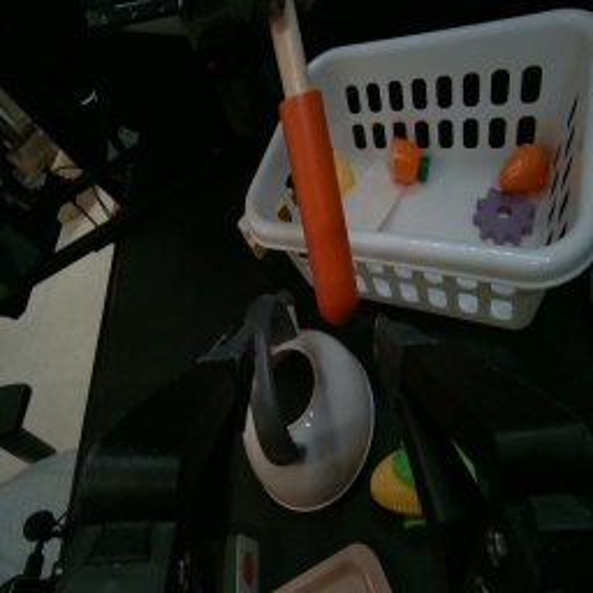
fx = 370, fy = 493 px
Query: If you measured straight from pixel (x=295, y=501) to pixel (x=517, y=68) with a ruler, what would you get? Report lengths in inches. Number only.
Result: 13.8
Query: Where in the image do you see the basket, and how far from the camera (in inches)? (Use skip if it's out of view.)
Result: (x=462, y=174), 16.0 inches
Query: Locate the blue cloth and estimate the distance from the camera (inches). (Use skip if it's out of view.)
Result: skip
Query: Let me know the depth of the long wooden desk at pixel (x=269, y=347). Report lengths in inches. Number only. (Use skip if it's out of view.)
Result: skip
